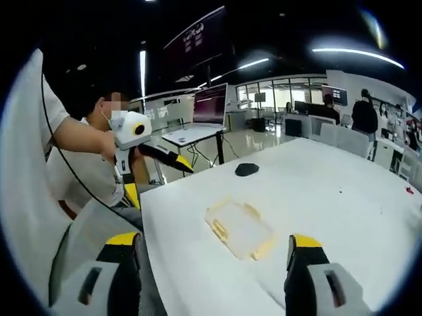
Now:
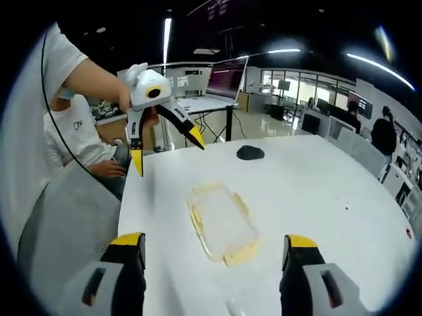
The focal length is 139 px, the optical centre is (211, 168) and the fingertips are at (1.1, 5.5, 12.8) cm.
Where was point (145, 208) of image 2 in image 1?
[167, 232]
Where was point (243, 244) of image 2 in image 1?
[263, 240]
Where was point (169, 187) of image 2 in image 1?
[185, 210]
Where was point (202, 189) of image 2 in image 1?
[216, 207]
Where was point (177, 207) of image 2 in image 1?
[197, 225]
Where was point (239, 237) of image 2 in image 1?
[257, 237]
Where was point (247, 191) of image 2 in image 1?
[255, 199]
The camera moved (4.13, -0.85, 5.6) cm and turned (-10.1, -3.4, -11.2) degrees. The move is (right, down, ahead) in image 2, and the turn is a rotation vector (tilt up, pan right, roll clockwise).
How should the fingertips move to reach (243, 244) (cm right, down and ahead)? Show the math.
Same point in image 1: (263, 240)
Lens distortion: too large to triangulate
Estimated depth ≈ 22.4 cm
Right of the camera ≈ 5.9 cm
Down from the camera ≈ 14.1 cm
Offset = (right, down, depth) − fingertips = (5.9, 14.1, 22.4) − (1.1, 5.5, 12.8) = (4.8, 8.6, 9.6) cm
Between the fingers? no
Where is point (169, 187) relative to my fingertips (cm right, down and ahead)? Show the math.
Same point in image 1: (185, 210)
Lens distortion: small
Corrected for the turn = (185, 210) rotated by (10.1, 3.4, 11.2) degrees = (189, 179)
Disparity in x = 189 − 169 = 20 px
Pixels from centre = 189 − 211 = -22 px
Depth = (focal length × move right − pixels from centre × move ahead) / disparity = (139 × 4.13 − (-22) × 5.6) / 20 = (574.07 − (-123.2)) / 20 = 697.27 / 20 = 34.9 cm
Right of the camera ≈ -11.0 cm
Down from the camera ≈ 5.0 cm
Offset = (right, down, depth) − fingertips = (-11.0, 5.0, 34.9) − (1.1, 5.5, 12.8) = (-12.1, -0.5, 22.1) cm
Between the fingers? no
